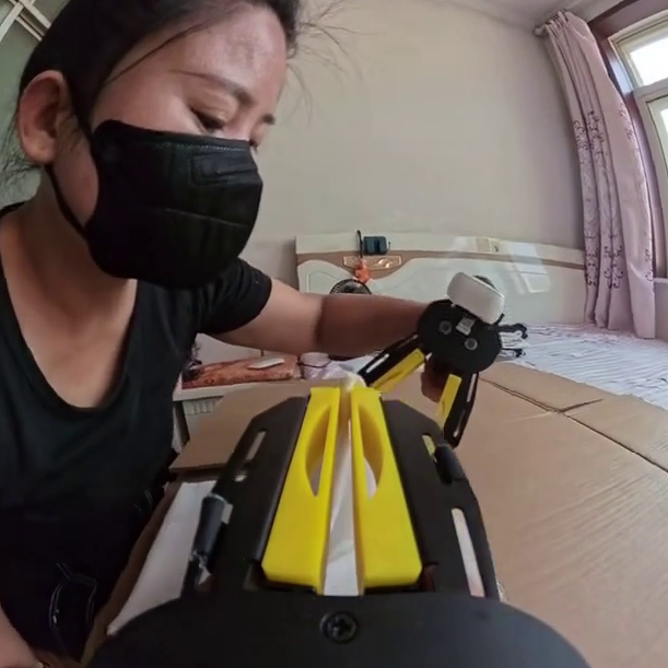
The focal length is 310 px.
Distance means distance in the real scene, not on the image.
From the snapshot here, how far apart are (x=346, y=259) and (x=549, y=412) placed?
1579 millimetres

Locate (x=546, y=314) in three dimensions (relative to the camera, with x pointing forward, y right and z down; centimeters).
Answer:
(217.2, 169.9, -22.6)

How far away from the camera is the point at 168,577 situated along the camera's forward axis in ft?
0.836

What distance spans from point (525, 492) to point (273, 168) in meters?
2.320

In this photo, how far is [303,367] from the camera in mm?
1527

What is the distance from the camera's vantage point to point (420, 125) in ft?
6.874

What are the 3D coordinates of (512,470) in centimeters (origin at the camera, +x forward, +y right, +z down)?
(44.1, 30.9, 22.3)

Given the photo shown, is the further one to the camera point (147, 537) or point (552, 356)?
point (552, 356)

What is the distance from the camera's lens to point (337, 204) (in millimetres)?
2101

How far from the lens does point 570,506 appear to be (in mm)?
315

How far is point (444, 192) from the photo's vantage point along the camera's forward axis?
215.0 centimetres

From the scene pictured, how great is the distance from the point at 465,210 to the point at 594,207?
4.153ft

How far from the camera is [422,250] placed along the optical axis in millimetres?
2053

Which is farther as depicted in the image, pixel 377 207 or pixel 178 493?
pixel 377 207

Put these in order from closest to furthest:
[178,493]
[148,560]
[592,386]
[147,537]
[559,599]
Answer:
[559,599] < [148,560] < [147,537] < [178,493] < [592,386]

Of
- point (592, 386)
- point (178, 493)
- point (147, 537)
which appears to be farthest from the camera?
point (592, 386)

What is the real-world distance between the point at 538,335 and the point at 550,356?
1.900 feet

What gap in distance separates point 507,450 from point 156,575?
0.613 meters

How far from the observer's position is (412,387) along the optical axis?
950mm

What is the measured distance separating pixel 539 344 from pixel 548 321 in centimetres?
79.3

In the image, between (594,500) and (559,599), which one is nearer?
(559,599)

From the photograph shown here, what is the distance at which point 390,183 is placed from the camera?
2117mm

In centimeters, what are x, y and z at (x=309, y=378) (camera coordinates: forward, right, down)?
(140.5, -11.0, 20.2)
